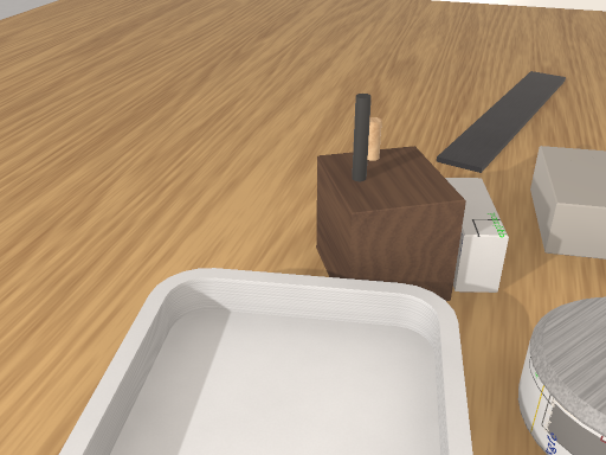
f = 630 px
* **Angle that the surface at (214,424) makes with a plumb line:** 90°
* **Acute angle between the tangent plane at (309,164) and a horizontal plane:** 0°
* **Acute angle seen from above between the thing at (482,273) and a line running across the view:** 88°
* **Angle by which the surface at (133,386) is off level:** 90°
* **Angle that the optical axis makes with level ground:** 32°
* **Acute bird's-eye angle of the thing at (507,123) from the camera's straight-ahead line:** 33°
